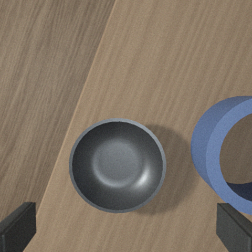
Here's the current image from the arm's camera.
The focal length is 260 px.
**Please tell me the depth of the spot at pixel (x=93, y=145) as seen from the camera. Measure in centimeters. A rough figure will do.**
Around 25 centimeters

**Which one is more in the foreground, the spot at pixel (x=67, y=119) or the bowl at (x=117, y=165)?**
The bowl at (x=117, y=165)

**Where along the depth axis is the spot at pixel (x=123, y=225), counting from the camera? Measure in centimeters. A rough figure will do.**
Around 26 centimeters

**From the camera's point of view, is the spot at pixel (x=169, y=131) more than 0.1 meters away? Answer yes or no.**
Yes

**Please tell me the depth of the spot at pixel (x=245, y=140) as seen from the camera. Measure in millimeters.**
Around 255 millimeters

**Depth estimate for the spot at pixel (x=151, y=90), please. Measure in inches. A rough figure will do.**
Around 10 inches

